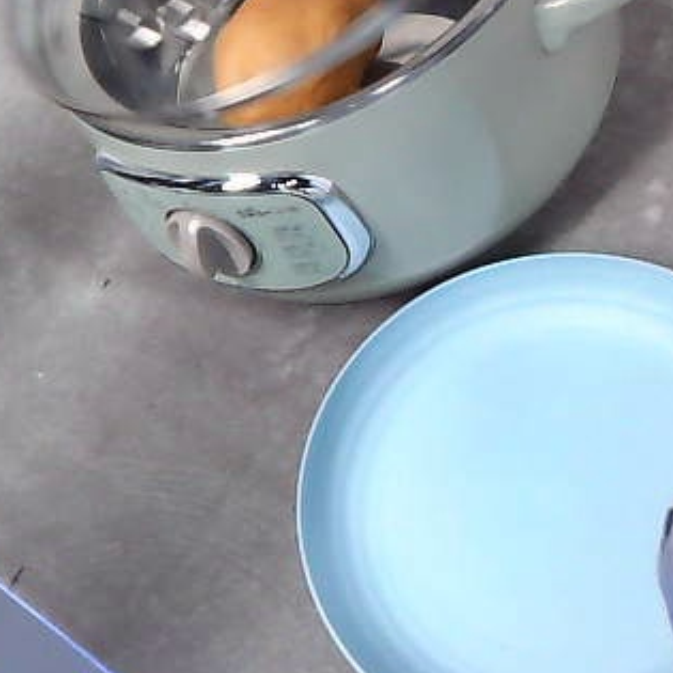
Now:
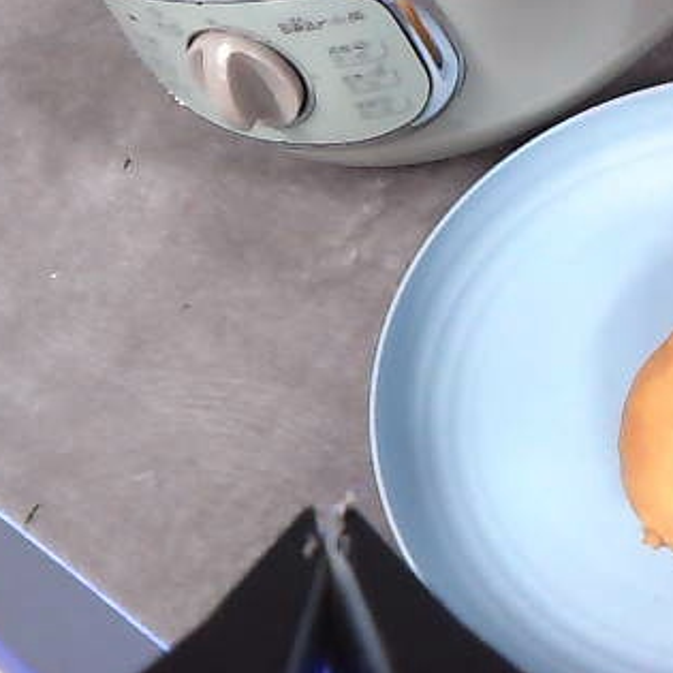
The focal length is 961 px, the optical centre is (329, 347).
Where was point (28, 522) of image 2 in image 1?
[13, 583]
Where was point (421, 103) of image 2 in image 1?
[341, 267]
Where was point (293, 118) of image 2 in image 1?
[245, 271]
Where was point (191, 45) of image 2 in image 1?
[169, 217]
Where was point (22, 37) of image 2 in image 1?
[17, 168]
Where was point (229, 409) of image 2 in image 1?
[185, 492]
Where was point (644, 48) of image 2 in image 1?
[511, 227]
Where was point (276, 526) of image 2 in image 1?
[221, 589]
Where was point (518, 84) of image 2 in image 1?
[414, 253]
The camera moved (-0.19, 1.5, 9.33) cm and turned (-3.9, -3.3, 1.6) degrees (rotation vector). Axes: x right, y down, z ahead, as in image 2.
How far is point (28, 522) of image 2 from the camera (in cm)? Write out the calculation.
Same point in image 1: (13, 583)
Lens distortion: small
With the camera's turn undone = (13, 583) rotated by (3.9, 3.3, -1.6) degrees = (83, 519)
Parallax in x = 83 - 28 = 55 px
Pixels from centre = 83 - 329 = -246 px
Depth = (focal length × move right - pixels from centre × move ahead) / parallax = (961 × (-0.19) - (-246) × 9.33) / 55 = (-182.59 - (-2295.18)) / 55 = 2112.59 / 55 = 38.4 cm
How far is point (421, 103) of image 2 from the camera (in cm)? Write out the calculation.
Same point in image 1: (341, 267)
Lens distortion: small
With the camera's turn undone = (341, 267) rotated by (3.9, 3.3, -1.6) degrees = (394, 199)
Parallax in y = 199 - 103 = 96 px
Pixels from centre = 199 - 347 = -148 px
Depth = (focal length × move down - pixels from centre × move ahead) / parallax = (961 × 1.5 - (-148) × 9.33) / 96 = (1441.5 - (-1380.84)) / 96 = 2822.34 / 96 = 29.4 cm
